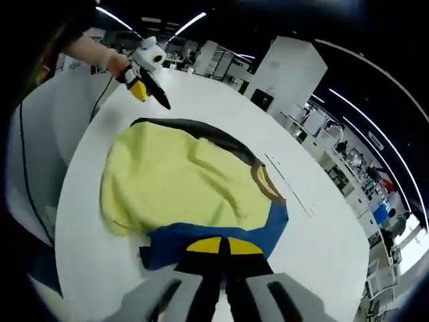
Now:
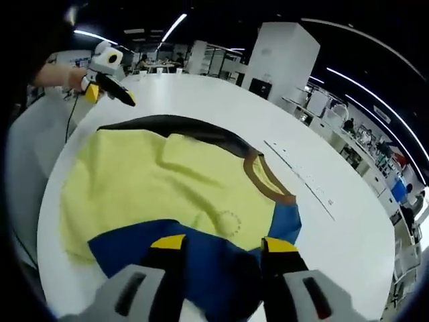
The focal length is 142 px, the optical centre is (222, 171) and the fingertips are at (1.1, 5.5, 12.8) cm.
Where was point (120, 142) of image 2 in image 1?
[161, 136]
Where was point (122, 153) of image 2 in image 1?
[162, 146]
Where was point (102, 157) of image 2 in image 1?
[146, 146]
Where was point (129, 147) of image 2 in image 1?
[168, 141]
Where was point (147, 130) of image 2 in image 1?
[183, 131]
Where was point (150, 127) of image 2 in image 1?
[185, 129]
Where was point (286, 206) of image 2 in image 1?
[279, 205]
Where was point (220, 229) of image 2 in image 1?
[236, 213]
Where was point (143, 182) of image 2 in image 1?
[179, 172]
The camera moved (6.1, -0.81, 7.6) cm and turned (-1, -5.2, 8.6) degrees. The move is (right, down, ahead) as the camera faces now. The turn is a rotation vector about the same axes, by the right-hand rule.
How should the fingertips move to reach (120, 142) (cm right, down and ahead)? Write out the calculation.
In image 1: (161, 136)
Lens distortion: too large to triangulate
Depth ≈ 18.0 cm
Right of the camera ≈ -16.3 cm
Down from the camera ≈ -4.6 cm
From the fingertips = (right, down, depth) - fingertips = (-16.3, -4.6, 18.0) - (1.1, 5.5, 12.8) = (-17.4, -10.1, 5.2) cm
Between the fingers? no
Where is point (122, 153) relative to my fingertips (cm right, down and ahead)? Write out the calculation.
In image 1: (162, 146)
Lens distortion: too large to triangulate
Depth ≈ 18.2 cm
Right of the camera ≈ -15.8 cm
Down from the camera ≈ -2.7 cm
From the fingertips = (right, down, depth) - fingertips = (-15.8, -2.7, 18.2) - (1.1, 5.5, 12.8) = (-16.9, -8.2, 5.4) cm
Between the fingers? no
